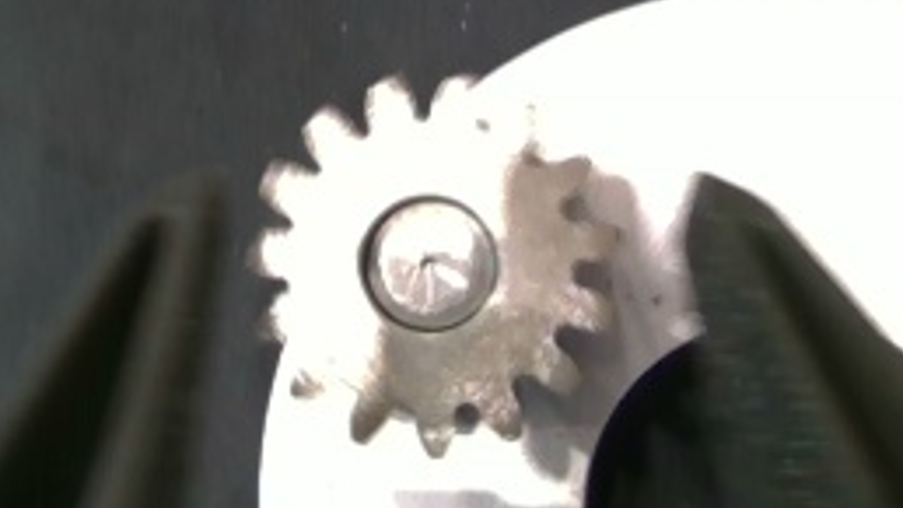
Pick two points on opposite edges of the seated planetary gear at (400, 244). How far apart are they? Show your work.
Real span ~ 3.6 cm
Edge pixels: (305, 168), (573, 382)
Span in pixels = sqrt((573 - 305)**2 + (382 - 168)**2) = 343 px
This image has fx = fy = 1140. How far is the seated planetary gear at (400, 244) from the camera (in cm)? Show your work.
Depth = focal length * real span / span in pixels = 1140 * 3.6 / 343 = 12.0 cm
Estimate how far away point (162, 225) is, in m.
0.108
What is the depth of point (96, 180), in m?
0.163
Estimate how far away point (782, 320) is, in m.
0.100
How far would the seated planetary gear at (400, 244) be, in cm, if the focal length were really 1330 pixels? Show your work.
Depth = focal length * real span / span in pixels = 1330 * 3.6 / 343 = 14.0 cm
